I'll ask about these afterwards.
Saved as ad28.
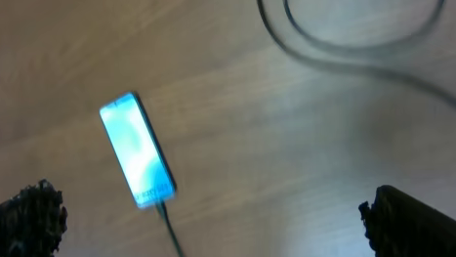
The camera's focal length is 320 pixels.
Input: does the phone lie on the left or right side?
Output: Left.
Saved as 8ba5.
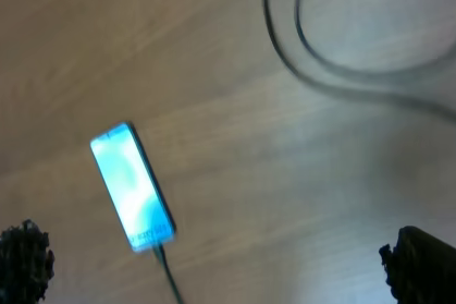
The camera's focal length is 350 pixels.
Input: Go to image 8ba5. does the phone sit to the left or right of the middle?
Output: Left.
